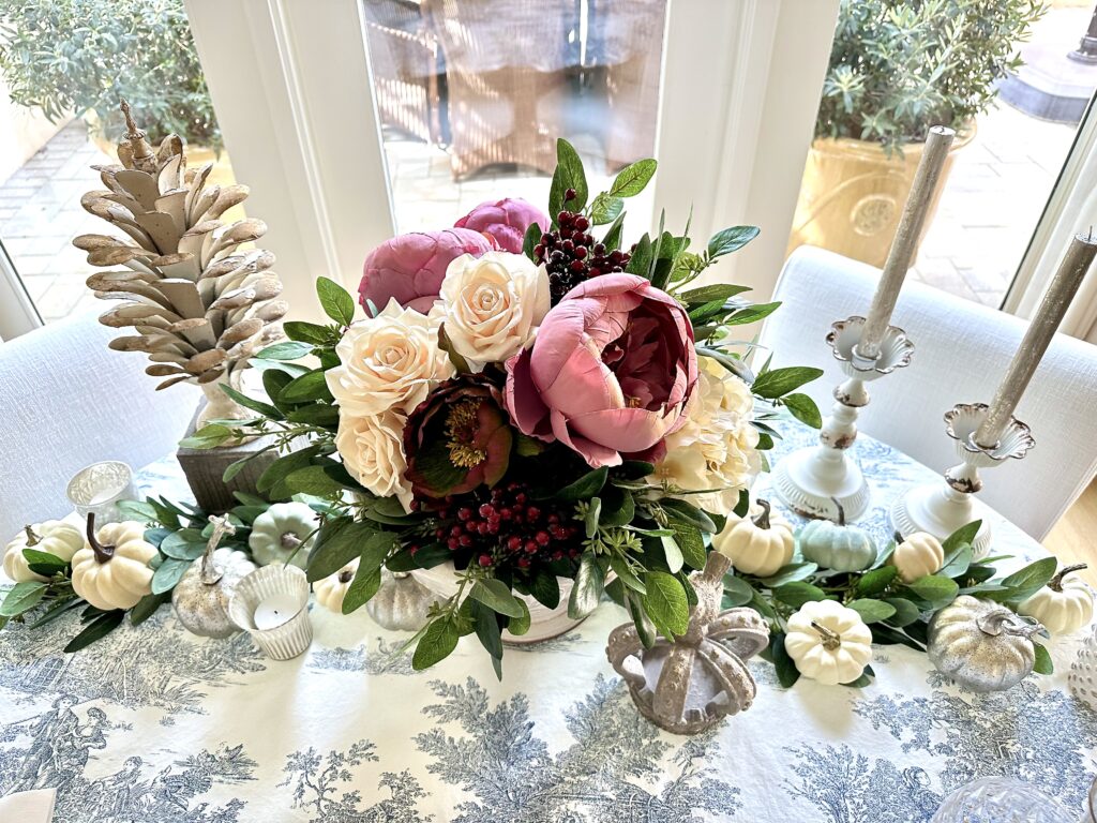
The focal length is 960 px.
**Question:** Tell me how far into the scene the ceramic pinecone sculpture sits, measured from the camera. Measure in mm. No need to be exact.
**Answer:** Roughly 879 mm from the viewpoint.

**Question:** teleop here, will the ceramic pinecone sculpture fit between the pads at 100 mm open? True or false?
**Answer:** false

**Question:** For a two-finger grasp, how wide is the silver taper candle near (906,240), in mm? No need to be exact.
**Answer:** That'd be about 22 mm.

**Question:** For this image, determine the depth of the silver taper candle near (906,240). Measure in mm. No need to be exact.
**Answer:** Looks like 876 mm.

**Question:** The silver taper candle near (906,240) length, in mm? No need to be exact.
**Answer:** About 223 mm.

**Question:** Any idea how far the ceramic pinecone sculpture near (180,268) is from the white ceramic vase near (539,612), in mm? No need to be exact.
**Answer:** I get 452 mm.

